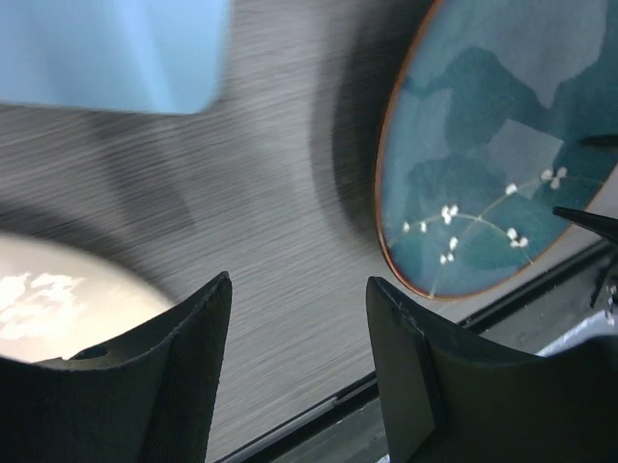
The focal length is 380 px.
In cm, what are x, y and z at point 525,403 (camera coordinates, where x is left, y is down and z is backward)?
(-2.8, 2.2, -4.9)

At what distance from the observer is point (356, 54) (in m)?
0.164

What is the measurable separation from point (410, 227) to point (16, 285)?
0.612 feet

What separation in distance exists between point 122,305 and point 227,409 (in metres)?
0.116

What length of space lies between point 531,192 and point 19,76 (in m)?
0.279

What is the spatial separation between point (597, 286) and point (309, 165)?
442 mm

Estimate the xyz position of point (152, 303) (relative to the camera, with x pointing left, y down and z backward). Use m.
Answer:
(0.068, 0.030, -0.163)

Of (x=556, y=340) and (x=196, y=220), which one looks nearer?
(x=196, y=220)

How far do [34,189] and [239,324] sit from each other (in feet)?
0.380

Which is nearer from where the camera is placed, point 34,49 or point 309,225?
point 34,49

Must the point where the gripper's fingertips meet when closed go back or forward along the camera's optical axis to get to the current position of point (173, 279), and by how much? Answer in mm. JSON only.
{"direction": "forward", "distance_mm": 25}

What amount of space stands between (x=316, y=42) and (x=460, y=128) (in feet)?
0.323

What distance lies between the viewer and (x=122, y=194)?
0.146m

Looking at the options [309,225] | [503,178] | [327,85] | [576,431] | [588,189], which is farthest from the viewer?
[588,189]

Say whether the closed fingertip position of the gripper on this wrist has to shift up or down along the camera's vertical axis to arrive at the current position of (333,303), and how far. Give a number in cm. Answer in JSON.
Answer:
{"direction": "down", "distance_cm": 2.5}

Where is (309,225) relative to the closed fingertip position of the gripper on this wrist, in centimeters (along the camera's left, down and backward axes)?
(-0.3, -2.3, -4.8)

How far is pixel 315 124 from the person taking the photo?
171 mm

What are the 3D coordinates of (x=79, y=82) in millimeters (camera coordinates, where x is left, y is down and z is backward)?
(70, -46, -114)

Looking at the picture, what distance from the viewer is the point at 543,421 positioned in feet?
0.153

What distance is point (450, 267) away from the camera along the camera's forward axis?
253 millimetres

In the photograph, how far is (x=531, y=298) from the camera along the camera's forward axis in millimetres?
380

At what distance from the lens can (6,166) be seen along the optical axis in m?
0.124

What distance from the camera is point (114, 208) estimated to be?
14.7cm

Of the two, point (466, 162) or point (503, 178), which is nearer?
point (466, 162)

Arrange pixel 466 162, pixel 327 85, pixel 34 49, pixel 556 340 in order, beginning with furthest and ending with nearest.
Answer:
pixel 556 340
pixel 466 162
pixel 327 85
pixel 34 49

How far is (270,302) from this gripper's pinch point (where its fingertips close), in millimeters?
67

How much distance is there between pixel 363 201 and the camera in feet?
0.677
